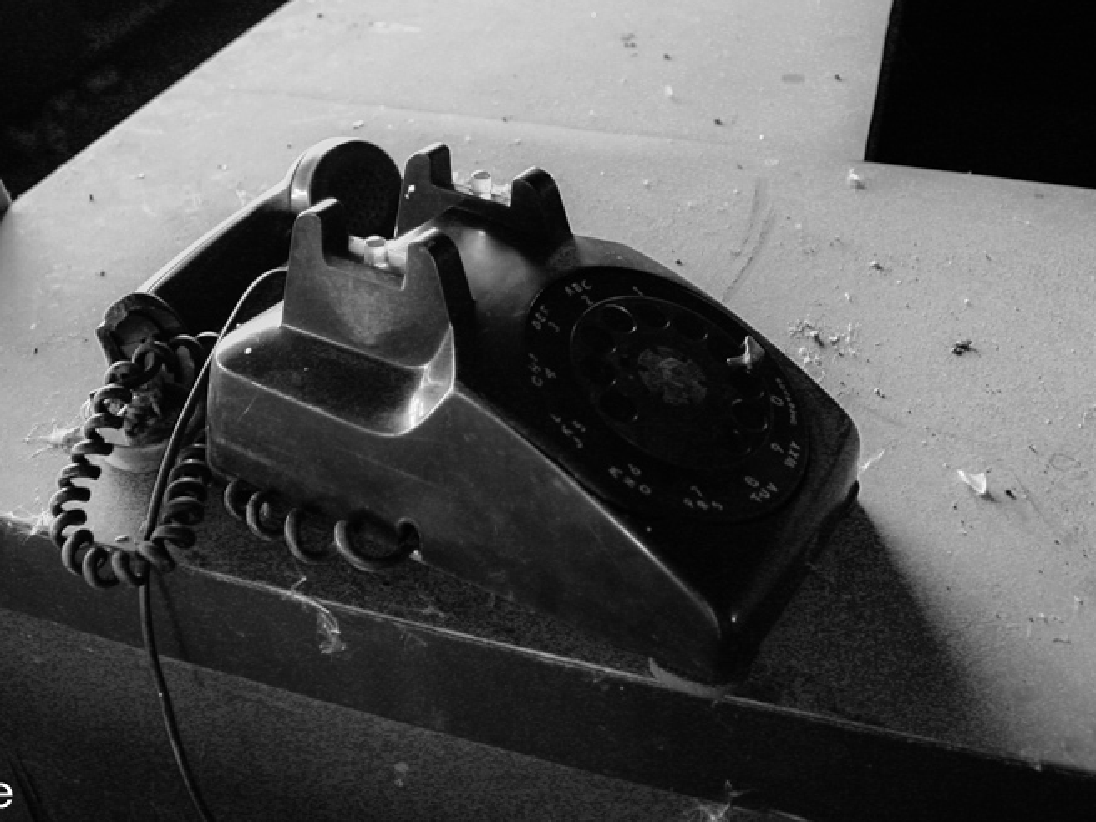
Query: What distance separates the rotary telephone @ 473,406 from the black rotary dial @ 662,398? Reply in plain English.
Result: About 0.071 m apart.
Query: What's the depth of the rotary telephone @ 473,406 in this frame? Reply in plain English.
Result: Depth: 0.496 m.
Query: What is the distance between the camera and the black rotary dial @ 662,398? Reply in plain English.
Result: Estimated at 0.528 m.
